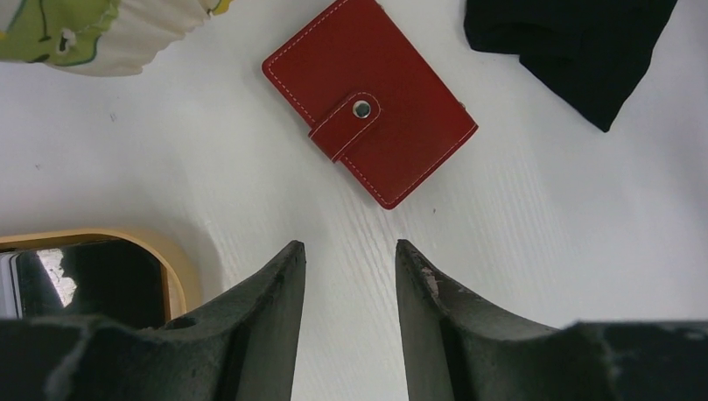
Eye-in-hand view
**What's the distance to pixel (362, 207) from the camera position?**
22.3 centimeters

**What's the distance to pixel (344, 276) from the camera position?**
22.0 centimeters

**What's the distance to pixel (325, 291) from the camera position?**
21.8 centimeters

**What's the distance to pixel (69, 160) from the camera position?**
19.3 centimeters

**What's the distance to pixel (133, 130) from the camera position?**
19.9 centimeters

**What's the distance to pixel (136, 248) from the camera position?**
18.4 centimeters

